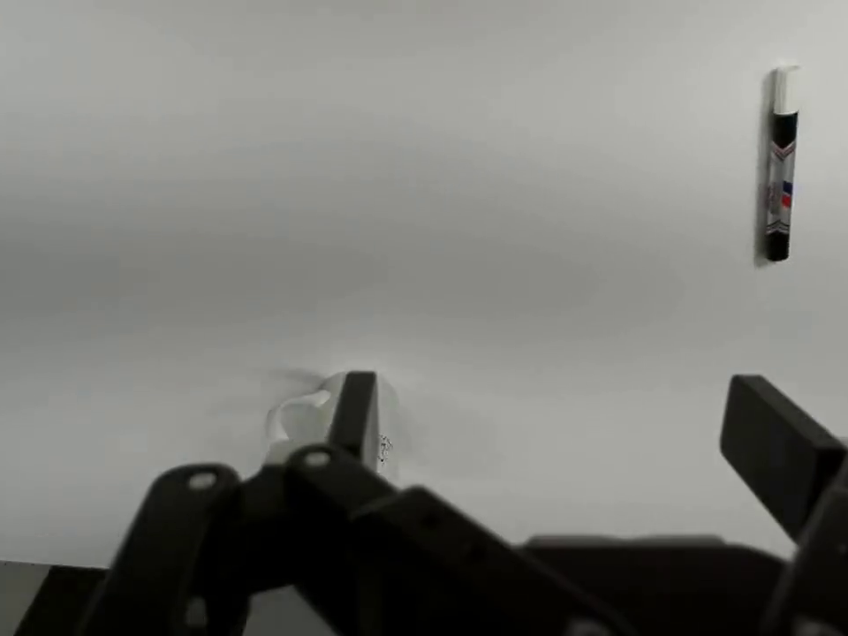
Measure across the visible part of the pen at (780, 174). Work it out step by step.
Actual size ≈ 14.4 cm
Endpoints: (775, 261), (788, 66)
Apparent size = √((788 - 775)² + (261 - 66)²) = 195 px
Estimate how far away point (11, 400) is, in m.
0.593
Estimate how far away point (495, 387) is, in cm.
58.4
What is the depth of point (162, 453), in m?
0.633
